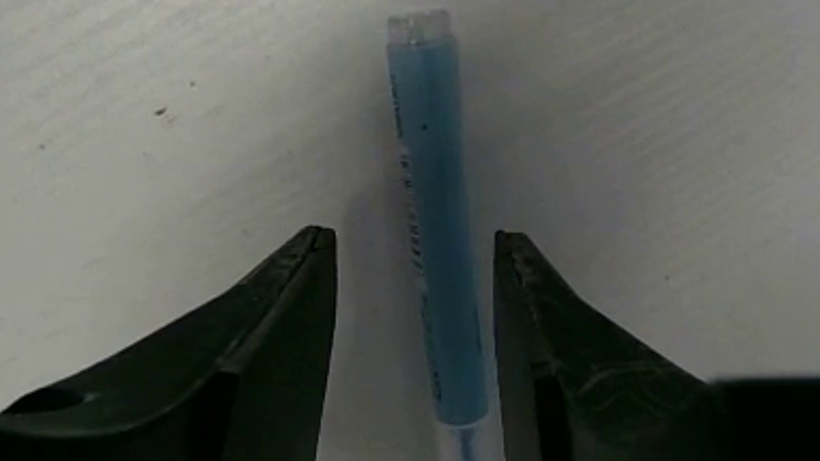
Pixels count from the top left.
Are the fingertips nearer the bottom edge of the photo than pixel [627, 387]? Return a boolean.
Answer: False
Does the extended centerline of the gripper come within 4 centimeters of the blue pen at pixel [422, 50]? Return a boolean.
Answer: True
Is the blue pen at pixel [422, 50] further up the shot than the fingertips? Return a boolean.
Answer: True
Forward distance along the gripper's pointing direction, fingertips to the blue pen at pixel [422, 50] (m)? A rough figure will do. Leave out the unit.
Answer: 0.03
